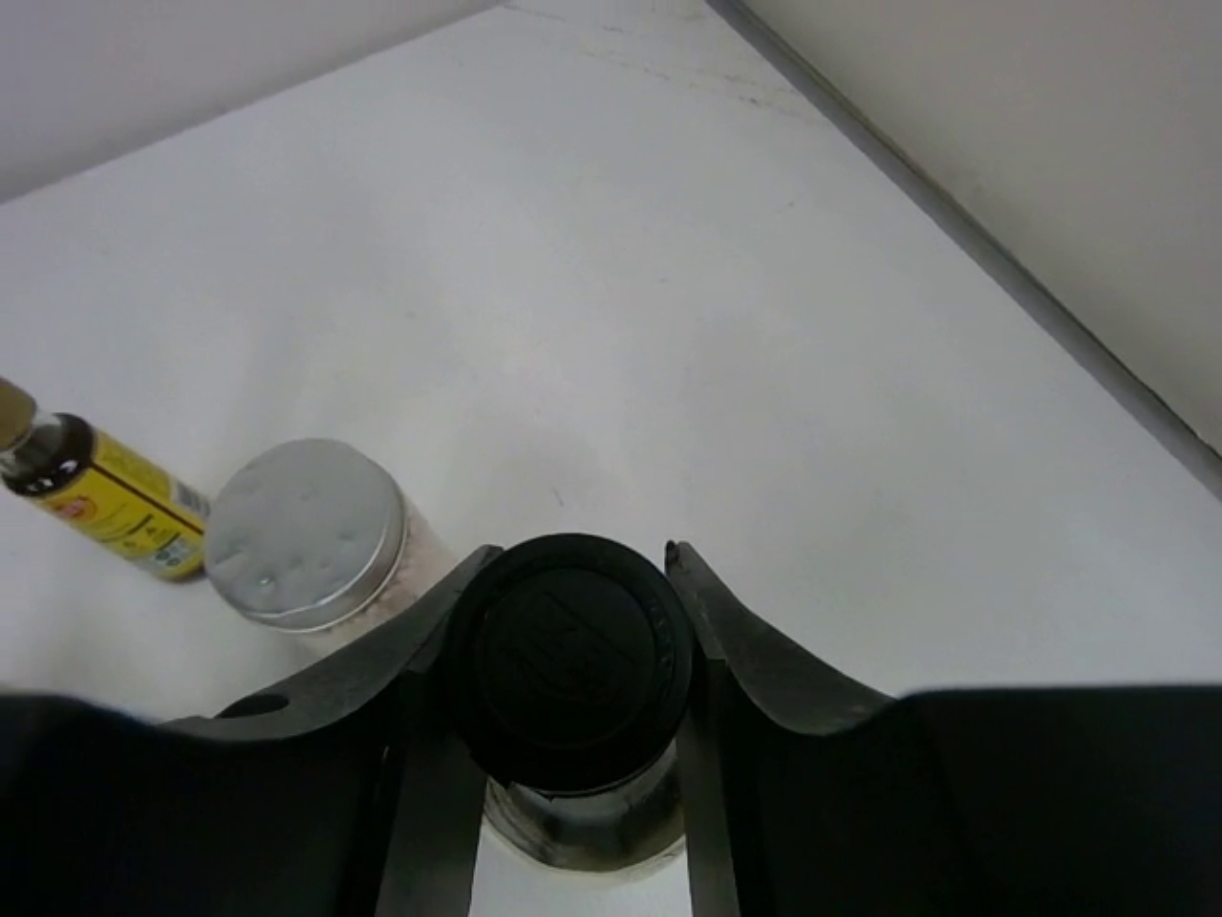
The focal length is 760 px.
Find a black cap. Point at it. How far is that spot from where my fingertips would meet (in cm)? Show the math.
Where the fingertips would meet: at (588, 561), depth ≈ 14.9 cm
Black cap: at (569, 631), depth ≈ 9.3 cm
Forward = object depth - fingertip depth = 9.3 - 14.9 = -5.6 cm
Right of the fingertips ≈ 0.0 cm
Down from the fingertips ≈ 0.1 cm
Total distance = √(forward² + right² + down²) = √((-5.6)² + 0.0² + 0.1²) = 5.6 cm
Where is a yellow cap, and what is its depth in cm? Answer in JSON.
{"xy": [20, 409], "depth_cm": 26.5}
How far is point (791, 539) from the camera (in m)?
0.356
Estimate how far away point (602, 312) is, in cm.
42.5
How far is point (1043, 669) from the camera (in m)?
0.321
